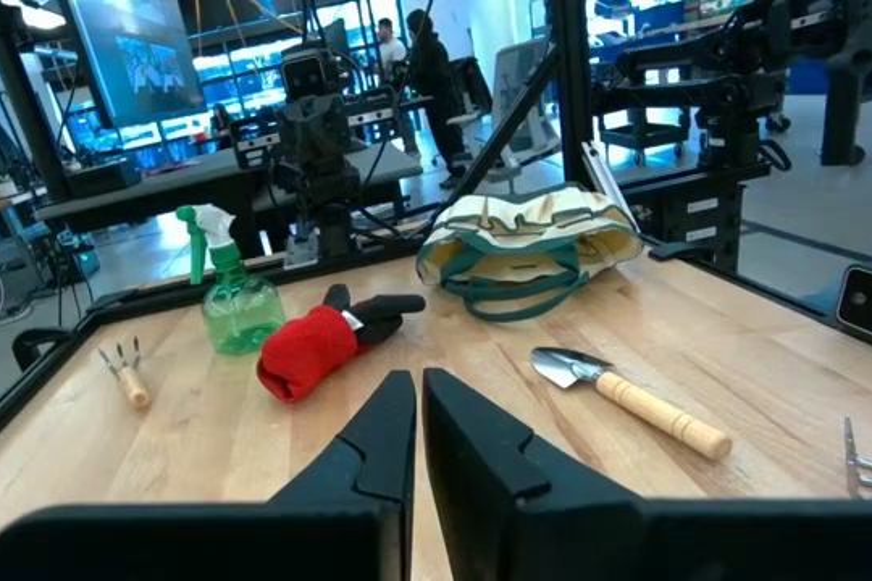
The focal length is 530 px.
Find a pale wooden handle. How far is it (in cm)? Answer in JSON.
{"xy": [704, 438], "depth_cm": 29.8}
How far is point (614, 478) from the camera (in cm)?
30.4
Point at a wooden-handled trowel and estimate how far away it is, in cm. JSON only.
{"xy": [564, 365], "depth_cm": 41.1}
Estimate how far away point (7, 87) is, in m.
1.021
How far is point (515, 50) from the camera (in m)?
3.245
